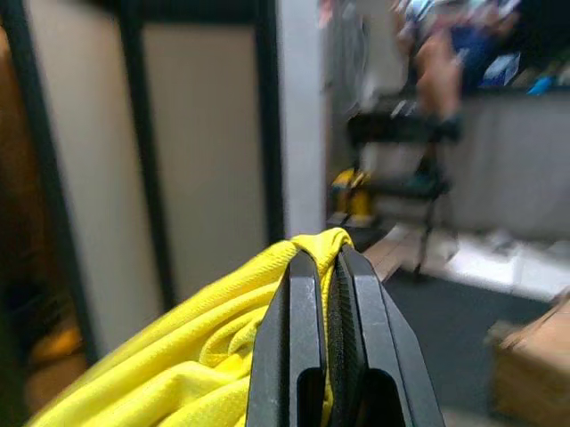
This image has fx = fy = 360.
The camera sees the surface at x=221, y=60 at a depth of 88 cm.
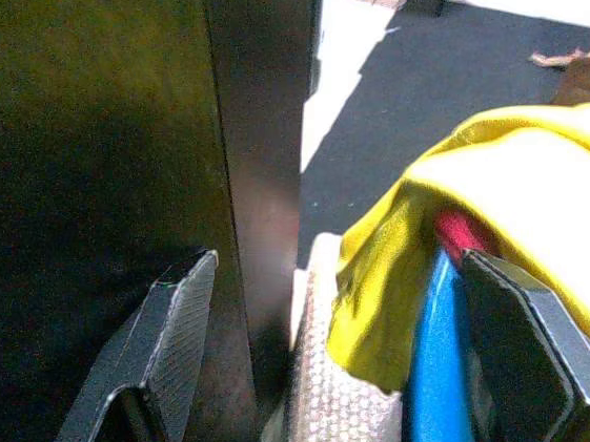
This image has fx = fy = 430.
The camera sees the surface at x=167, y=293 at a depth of 8 cm.
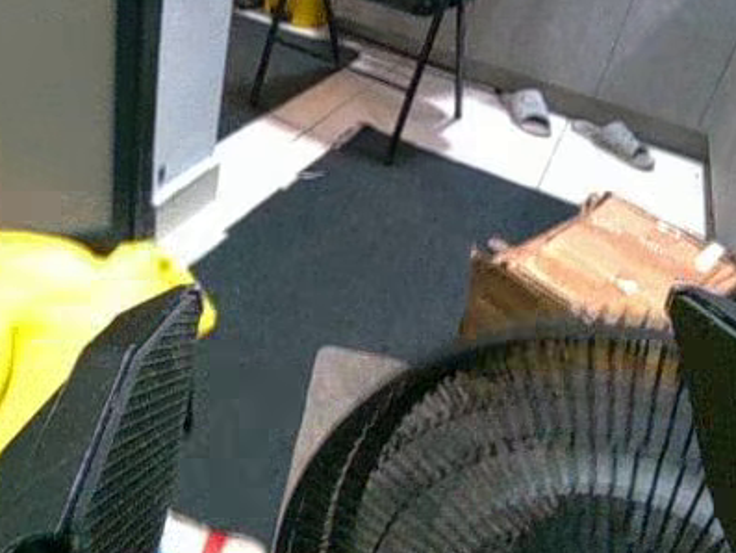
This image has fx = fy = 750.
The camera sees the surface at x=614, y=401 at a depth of 34 cm.
